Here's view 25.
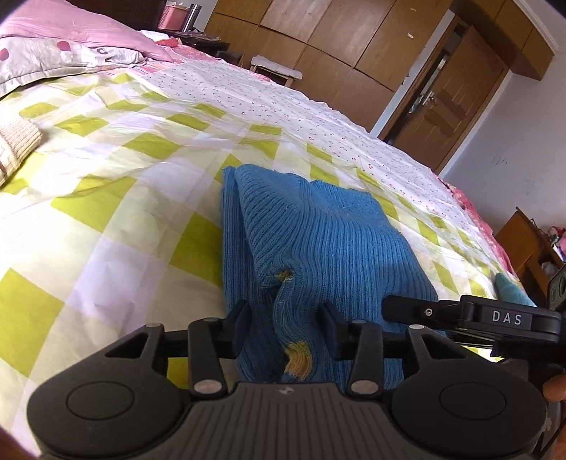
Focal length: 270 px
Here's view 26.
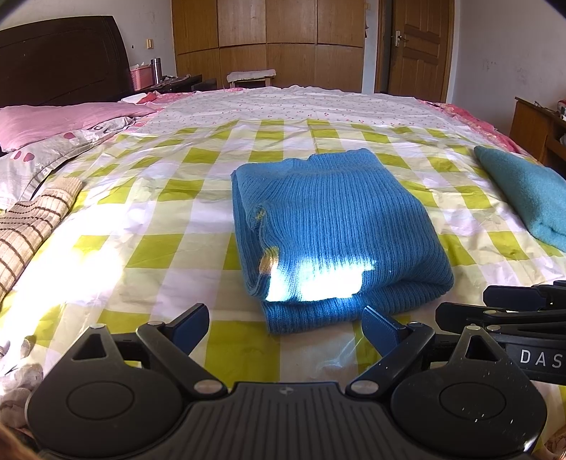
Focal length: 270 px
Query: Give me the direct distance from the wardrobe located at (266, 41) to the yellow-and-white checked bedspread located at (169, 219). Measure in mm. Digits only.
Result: 2262
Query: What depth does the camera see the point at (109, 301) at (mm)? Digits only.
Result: 215
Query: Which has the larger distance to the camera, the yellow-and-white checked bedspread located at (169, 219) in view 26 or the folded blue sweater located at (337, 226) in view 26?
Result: yellow-and-white checked bedspread
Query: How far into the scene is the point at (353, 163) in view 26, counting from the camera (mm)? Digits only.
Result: 347
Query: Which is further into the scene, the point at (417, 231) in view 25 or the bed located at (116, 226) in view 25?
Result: point at (417, 231) in view 25
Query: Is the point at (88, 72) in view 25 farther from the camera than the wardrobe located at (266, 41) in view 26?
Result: no
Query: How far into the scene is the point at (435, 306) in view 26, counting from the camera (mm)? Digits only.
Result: 206
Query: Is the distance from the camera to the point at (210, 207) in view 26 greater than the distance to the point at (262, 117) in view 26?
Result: no
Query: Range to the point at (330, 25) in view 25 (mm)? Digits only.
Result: 1644
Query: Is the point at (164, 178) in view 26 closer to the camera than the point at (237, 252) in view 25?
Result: no
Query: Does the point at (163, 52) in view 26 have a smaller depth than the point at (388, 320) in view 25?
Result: no
